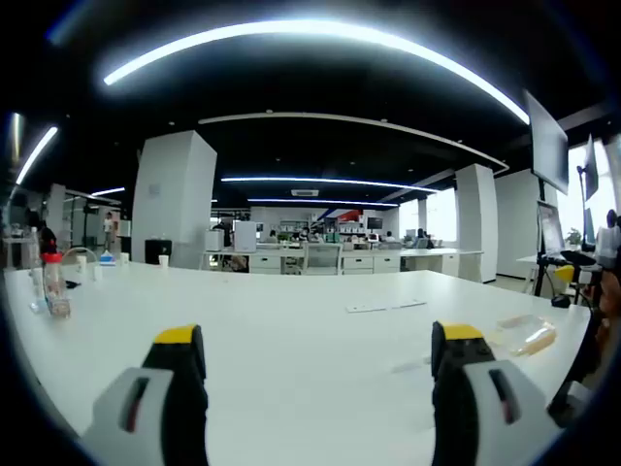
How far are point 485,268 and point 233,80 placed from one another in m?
5.28

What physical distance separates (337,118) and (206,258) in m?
2.69

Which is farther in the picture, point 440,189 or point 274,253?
point 440,189

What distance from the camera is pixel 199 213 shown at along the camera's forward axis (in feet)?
9.34

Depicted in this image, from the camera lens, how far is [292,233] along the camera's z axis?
522.0cm

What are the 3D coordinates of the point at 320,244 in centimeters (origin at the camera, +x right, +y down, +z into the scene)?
(6.7, 14.1, 231.6)

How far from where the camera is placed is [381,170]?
449.9cm

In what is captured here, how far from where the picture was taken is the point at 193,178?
8.527 ft

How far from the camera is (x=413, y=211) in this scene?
5.46 m

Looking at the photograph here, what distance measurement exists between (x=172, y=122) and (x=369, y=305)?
130.91 inches

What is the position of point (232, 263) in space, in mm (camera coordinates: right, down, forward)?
(-1549, 600, 3603)

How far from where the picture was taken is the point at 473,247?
333.4 centimetres

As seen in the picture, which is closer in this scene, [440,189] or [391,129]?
[391,129]

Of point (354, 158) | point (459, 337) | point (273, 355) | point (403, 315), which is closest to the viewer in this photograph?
point (459, 337)

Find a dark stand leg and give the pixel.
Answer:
(540, 276)

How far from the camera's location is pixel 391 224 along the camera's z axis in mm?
5507

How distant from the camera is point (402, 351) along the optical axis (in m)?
0.33

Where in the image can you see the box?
[524,335]

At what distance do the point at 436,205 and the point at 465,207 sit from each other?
72.20 inches
